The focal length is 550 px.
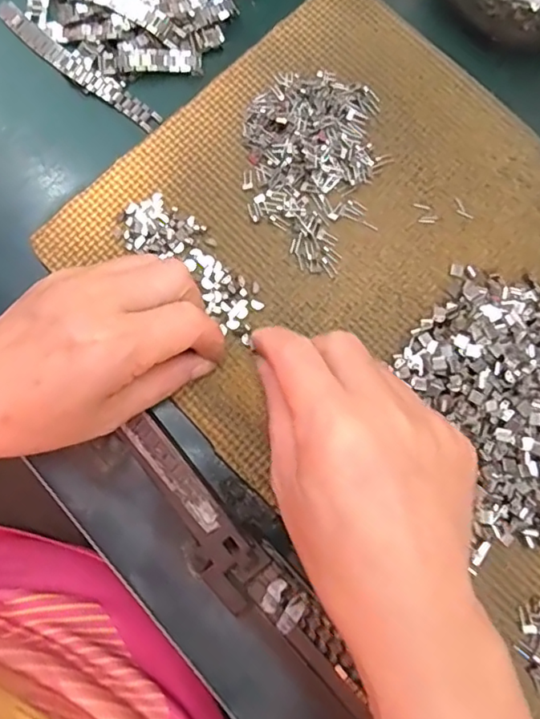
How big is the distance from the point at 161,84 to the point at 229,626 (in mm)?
303

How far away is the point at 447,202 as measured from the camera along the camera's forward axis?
32.2 centimetres

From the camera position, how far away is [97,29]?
0.30 m

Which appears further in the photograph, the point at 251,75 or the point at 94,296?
the point at 251,75

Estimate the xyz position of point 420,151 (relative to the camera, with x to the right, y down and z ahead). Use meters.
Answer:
(0.090, -0.126, 0.323)

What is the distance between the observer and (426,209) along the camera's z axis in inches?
12.63

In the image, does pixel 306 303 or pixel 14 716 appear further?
pixel 306 303

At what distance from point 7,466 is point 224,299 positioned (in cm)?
26.5

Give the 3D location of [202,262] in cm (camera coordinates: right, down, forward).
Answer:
(-3.8, -5.5, 29.7)

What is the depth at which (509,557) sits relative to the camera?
0.31 metres

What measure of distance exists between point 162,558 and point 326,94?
10.77 inches

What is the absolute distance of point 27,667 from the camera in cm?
30.8

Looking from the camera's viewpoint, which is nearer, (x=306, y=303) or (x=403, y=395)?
(x=403, y=395)

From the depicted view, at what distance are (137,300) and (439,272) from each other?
0.575 feet

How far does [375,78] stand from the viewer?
0.32 metres

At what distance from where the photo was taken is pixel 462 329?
30.2 centimetres

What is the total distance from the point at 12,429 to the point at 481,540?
0.23m

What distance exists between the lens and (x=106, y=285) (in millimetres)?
234

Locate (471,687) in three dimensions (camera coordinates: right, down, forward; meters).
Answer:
(0.066, 0.107, 0.212)

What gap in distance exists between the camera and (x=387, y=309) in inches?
12.27

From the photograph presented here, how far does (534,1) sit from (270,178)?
0.573 ft
